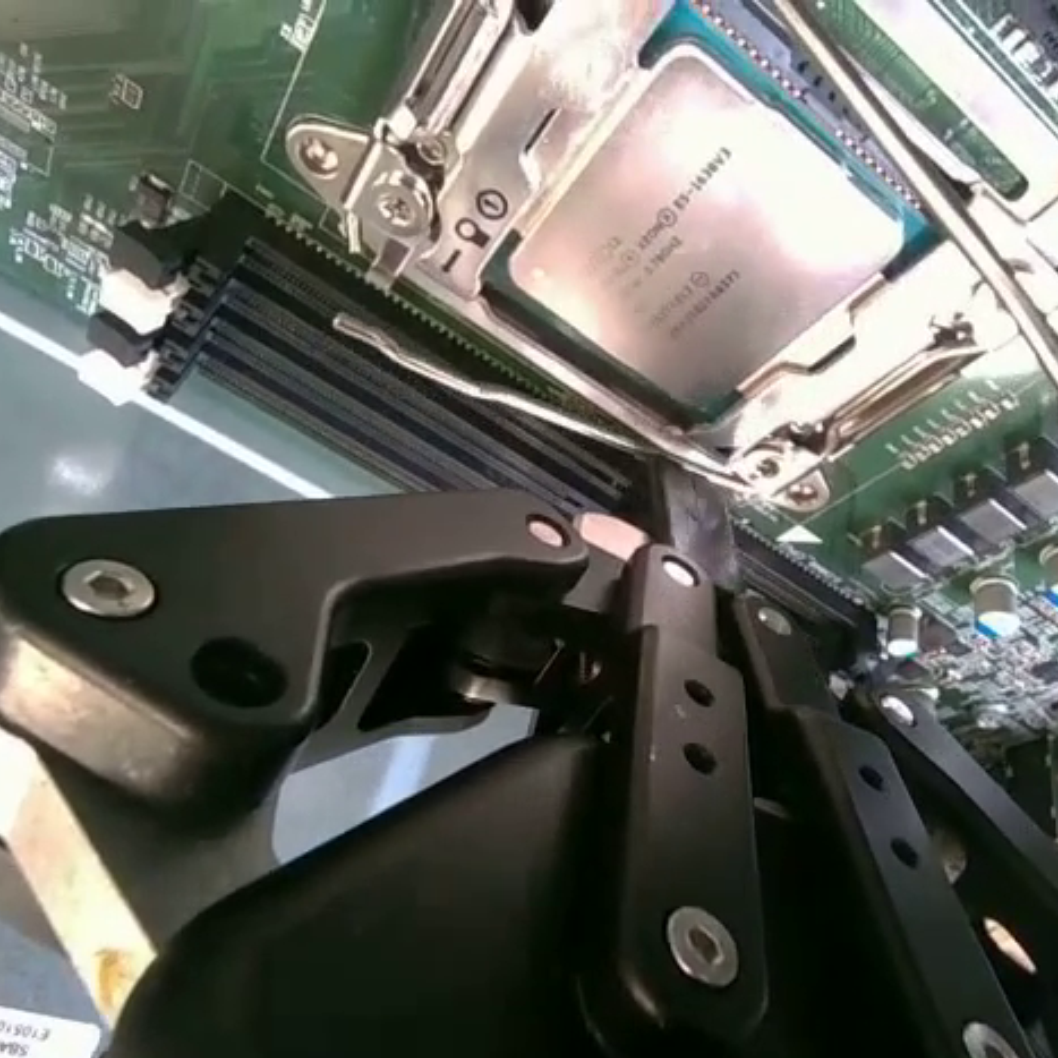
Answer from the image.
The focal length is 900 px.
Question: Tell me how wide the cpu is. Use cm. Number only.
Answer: 3.7

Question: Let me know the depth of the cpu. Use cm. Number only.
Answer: 11.4

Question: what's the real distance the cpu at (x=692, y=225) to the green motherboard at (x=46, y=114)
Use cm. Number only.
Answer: 9.6

